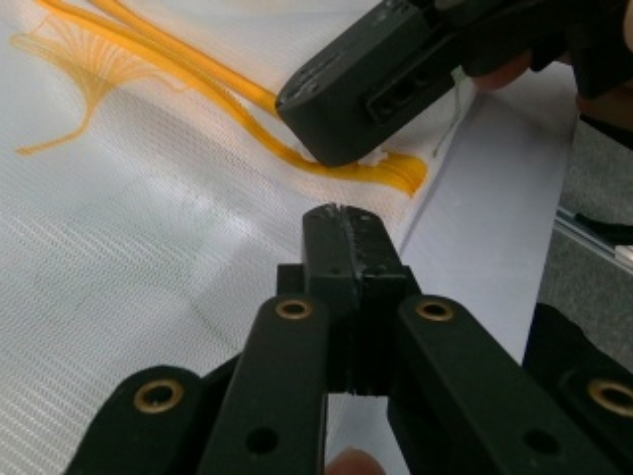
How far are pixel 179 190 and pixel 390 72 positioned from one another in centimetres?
5.9

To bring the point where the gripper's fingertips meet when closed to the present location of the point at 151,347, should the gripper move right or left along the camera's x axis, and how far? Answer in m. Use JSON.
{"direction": "left", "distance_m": 0.039}

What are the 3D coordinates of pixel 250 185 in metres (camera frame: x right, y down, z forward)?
(-0.018, -0.014, 0.117)

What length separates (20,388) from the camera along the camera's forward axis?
3.12 inches

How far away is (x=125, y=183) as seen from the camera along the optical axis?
0.106m

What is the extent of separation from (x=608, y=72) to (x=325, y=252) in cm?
8.5

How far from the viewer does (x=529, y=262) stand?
13.4 centimetres

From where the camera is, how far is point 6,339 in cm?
8.2

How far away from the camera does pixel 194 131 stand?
0.120 metres

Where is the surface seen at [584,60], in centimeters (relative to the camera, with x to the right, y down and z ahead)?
(6.2, -4.1, 10.3)

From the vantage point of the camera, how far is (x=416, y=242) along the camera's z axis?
0.407 feet

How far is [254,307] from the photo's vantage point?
0.101 metres

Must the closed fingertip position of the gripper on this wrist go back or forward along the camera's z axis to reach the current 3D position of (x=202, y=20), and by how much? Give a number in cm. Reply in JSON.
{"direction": "forward", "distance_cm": 2.9}

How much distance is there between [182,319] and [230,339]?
0.038ft

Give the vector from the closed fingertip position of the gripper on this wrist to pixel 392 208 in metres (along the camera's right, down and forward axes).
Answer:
(0.018, -0.016, 0.012)

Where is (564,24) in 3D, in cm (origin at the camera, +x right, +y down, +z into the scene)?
(5.1, -4.4, 9.0)

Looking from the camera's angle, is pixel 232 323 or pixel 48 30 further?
pixel 48 30

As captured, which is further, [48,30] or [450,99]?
[450,99]

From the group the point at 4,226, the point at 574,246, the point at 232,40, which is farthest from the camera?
the point at 574,246

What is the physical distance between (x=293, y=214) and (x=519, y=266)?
0.070 m

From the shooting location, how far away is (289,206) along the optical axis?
0.117 meters

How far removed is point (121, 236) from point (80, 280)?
1.4 cm

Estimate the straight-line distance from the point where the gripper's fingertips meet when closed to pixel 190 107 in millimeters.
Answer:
61

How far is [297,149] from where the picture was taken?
0.125 m

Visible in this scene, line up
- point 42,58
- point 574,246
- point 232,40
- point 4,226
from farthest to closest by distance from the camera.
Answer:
1. point 574,246
2. point 232,40
3. point 42,58
4. point 4,226

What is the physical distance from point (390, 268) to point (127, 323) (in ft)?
0.188

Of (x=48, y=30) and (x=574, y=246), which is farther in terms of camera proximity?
(x=574, y=246)
